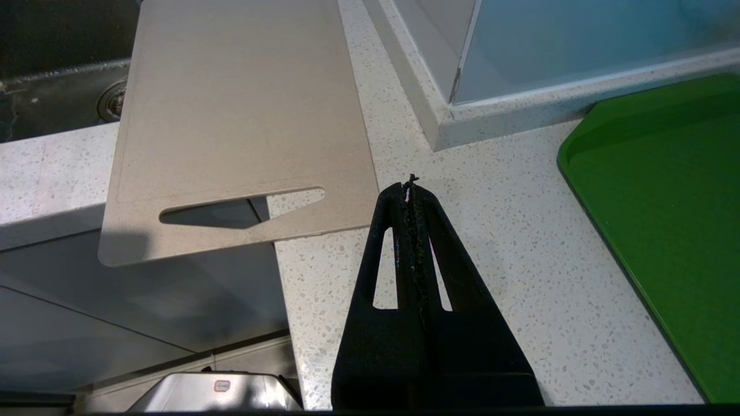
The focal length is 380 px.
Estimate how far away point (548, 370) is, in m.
0.28
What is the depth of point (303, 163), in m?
0.37
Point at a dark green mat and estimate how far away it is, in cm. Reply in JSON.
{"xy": [665, 203], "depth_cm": 35.8}
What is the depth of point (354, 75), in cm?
43.0
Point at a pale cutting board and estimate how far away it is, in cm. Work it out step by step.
Pixel: (239, 121)
Opposite edges: (117, 135), (358, 97)
Span in pixels = sqrt((358 - 117)^2 + (135 - 97)^2) = 244 px
Real span: about 25.2 cm
Depth = focal length * real span / span in pixels = 380 * 25.2 / 244 = 39.2 cm
